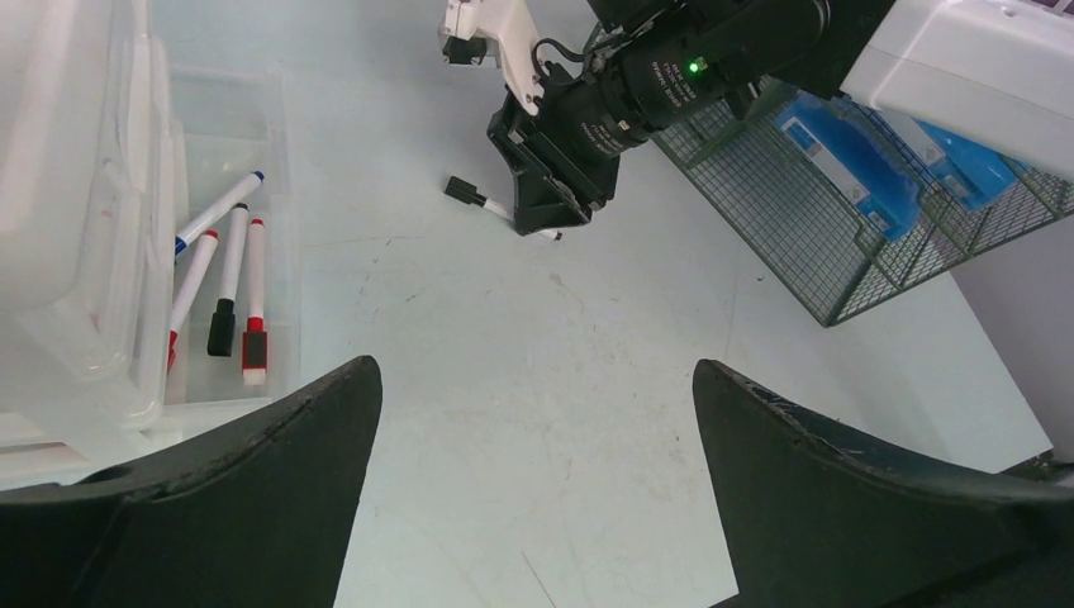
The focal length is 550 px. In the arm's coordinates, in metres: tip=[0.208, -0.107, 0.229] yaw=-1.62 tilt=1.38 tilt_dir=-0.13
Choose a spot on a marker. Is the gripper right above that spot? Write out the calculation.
Marker: pixel (222, 328)
Spot straight below the gripper: (395, 493)
Gap right in the image ≈ -0.114 m
Gap up in the image ≈ 0.082 m
Image right, in the arm's axes = (cos(yaw), sin(yaw)) = (cos(-1.62), sin(-1.62)) = (-0.049, -0.999)
Image up, in the arm's axes = (-sin(yaw), cos(yaw)) = (0.999, -0.049)
Move = gap right * image right + gap up * image up = -0.114 * (-0.049, -0.999) + 0.082 * (0.999, -0.049) = (0.088, 0.110) m
Goal = tip + move = (0.208, -0.107) + (0.088, 0.110) = (0.296, 0.003) m
Distance to move = sqrt(0.088^2 + 0.110^2) = 0.141 m
Lined up (within 0.02 m)? 0.141 >= 0.02, so no
